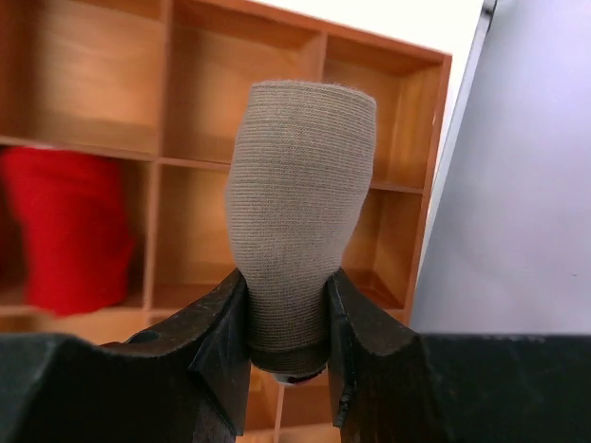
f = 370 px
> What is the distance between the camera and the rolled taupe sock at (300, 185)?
10.9cm.
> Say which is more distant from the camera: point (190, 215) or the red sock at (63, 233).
Point (190, 215).
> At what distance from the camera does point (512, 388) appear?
3.1cm.
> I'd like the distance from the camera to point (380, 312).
8.8cm.
